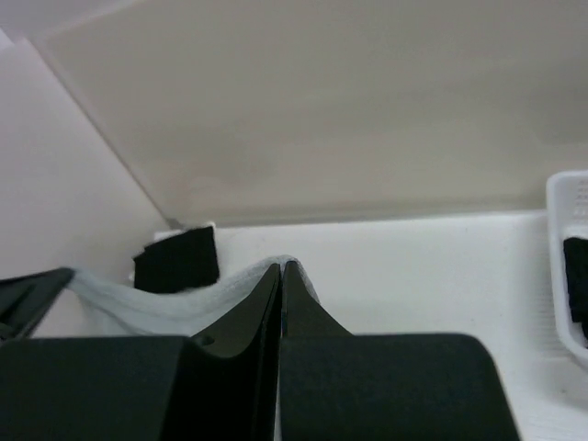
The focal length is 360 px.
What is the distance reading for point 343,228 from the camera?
32.60 inches

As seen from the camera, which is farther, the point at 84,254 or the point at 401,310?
the point at 84,254

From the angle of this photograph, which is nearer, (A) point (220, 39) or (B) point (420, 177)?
(A) point (220, 39)

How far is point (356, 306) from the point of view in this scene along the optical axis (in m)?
0.680

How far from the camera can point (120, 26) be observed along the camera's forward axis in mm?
655

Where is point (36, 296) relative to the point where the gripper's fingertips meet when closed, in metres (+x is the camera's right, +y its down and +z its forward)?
(-0.252, 0.053, 0.205)

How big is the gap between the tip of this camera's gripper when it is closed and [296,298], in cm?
4.6

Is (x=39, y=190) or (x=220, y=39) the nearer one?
(x=220, y=39)

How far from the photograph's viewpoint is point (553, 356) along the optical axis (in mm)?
522

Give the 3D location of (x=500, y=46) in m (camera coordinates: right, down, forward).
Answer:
(0.298, -0.259, 0.521)

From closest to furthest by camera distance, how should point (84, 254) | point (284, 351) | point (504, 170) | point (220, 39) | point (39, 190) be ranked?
point (284, 351)
point (220, 39)
point (504, 170)
point (39, 190)
point (84, 254)

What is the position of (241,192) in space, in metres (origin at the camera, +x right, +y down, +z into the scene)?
(-0.139, -0.080, 0.925)

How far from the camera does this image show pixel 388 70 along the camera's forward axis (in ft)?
1.937

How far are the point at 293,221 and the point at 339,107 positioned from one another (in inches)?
13.86

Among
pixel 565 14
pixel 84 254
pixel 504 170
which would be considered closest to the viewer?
pixel 565 14

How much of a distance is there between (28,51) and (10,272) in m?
0.456

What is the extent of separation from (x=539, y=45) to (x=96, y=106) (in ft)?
2.840

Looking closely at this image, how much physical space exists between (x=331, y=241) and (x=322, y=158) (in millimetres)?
184

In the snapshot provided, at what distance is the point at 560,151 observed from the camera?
24.42 inches

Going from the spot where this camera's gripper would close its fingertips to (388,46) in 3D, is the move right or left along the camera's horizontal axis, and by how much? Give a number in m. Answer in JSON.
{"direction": "right", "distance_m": 0.150}

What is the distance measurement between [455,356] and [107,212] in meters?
1.020

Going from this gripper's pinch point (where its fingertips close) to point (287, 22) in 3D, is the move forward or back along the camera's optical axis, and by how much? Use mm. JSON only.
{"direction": "forward", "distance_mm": 424}

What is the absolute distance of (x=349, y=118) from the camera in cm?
67.8

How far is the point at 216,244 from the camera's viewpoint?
0.925 meters

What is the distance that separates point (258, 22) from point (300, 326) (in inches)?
24.27

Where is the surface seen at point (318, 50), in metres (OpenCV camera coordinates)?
(0.038, -0.287, 0.596)

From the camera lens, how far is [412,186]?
76.6 centimetres
